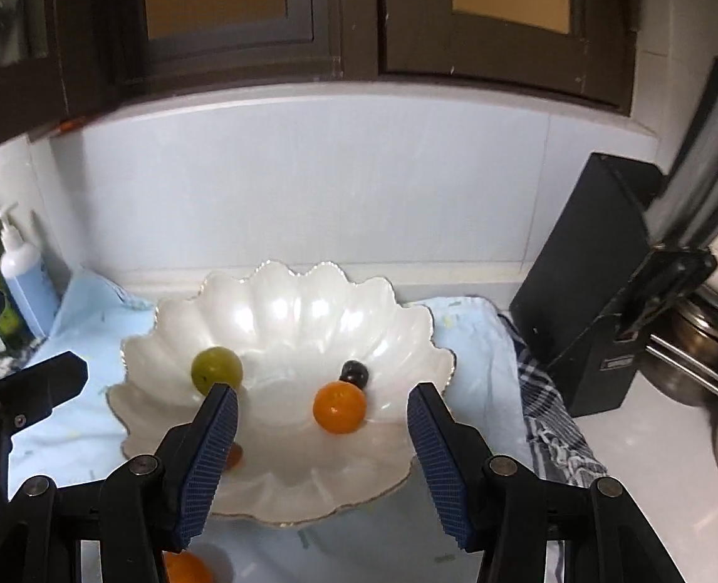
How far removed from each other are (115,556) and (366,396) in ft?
1.000

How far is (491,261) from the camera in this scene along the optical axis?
446 millimetres

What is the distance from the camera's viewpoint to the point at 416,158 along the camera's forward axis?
1.211 feet

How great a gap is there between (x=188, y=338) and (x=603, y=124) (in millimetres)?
517

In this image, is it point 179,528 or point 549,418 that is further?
point 549,418

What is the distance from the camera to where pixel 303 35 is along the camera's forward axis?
1.328 feet

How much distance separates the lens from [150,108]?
33.3cm

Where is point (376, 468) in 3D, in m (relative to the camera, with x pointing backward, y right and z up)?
(-0.258, 0.015, -0.127)

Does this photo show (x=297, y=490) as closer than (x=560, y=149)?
Yes

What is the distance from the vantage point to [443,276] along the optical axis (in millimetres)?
443

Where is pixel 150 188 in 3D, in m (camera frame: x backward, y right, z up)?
(-0.360, -0.221, 0.111)

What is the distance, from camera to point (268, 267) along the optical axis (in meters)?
0.407

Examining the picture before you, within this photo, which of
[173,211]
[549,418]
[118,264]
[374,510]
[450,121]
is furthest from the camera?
[118,264]

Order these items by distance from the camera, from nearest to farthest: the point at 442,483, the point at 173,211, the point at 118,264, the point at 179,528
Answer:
1. the point at 179,528
2. the point at 442,483
3. the point at 173,211
4. the point at 118,264

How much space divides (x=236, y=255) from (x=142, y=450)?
0.809 ft

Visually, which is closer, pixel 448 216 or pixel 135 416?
pixel 135 416

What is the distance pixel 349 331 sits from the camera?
1.281ft

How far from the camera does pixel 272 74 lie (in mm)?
398

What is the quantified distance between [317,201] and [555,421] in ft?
1.056

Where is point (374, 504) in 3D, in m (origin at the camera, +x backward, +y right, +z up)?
(-0.260, 0.015, -0.160)

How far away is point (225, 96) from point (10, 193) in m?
0.315

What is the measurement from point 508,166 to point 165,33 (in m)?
0.464

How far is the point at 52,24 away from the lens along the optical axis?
0.218 meters
